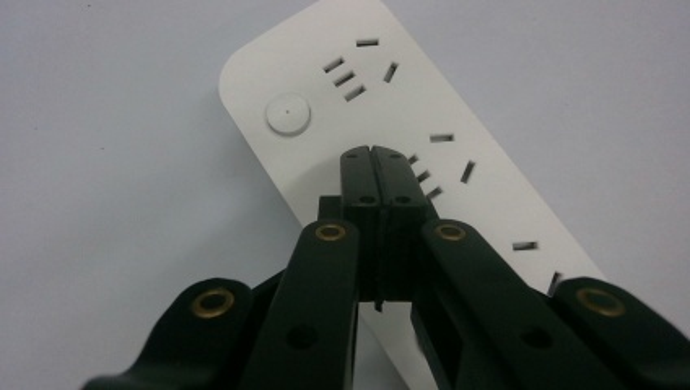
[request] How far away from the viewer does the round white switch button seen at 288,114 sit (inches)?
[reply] Depth: 4.5 in.
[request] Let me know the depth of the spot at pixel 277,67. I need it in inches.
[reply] Estimated at 4.7 in.
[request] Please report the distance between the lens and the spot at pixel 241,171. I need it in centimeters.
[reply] Maybe 14.5 cm.
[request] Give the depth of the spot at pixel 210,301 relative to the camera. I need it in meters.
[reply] Roughly 0.062 m.
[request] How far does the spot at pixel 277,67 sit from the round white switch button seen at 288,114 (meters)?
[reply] About 0.019 m, straight-line.
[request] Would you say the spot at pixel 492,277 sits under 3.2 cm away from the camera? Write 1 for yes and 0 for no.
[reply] 0
